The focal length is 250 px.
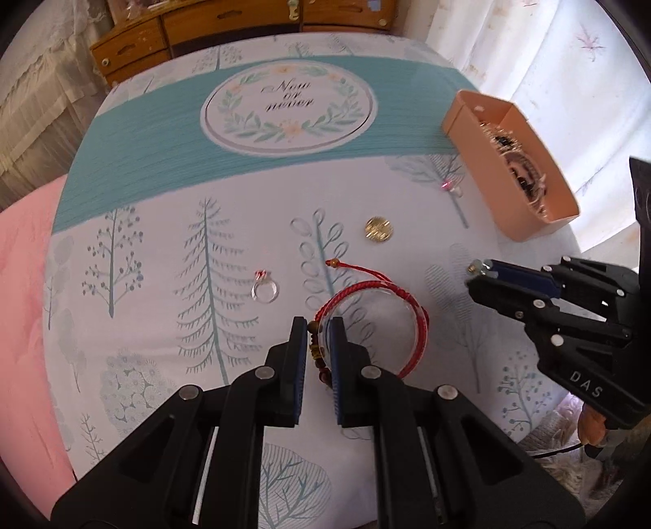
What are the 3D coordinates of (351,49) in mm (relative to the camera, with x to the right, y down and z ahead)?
(54, -346, 310)

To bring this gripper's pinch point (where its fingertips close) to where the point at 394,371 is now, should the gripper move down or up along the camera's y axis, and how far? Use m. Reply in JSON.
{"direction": "down", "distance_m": 0.044}

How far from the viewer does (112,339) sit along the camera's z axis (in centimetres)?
14.6

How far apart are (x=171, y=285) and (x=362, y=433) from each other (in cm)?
17.5

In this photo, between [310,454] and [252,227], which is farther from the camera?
[252,227]

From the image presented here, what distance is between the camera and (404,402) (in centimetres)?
6.4

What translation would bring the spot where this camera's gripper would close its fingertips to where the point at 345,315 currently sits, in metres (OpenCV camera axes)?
(0.018, 0.005, 0.035)

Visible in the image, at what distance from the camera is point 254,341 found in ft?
0.51

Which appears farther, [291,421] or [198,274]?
[198,274]

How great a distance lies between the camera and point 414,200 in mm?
201

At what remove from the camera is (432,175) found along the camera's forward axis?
213 millimetres

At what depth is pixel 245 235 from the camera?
18.2 cm

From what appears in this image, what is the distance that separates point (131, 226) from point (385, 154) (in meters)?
0.25

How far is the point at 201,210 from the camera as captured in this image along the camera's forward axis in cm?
18.9

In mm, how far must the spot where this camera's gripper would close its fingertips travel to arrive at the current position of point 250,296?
60

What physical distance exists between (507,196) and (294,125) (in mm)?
218

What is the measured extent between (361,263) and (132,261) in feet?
0.62

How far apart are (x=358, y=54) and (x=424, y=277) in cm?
36.3

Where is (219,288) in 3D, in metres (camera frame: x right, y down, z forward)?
(-0.071, 0.023, 0.168)

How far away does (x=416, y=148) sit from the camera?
225 mm

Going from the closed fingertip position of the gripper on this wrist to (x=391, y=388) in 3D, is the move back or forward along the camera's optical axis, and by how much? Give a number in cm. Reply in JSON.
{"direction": "back", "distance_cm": 6.0}

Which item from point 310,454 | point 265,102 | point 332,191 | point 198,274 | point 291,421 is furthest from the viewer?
point 265,102

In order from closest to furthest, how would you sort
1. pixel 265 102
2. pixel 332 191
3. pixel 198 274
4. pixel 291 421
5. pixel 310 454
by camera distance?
pixel 291 421, pixel 310 454, pixel 198 274, pixel 332 191, pixel 265 102

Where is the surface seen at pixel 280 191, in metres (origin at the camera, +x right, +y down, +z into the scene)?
(-0.032, -0.052, 0.197)

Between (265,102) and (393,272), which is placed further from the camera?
(265,102)

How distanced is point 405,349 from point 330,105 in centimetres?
25.2

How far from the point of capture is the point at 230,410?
2.39 inches
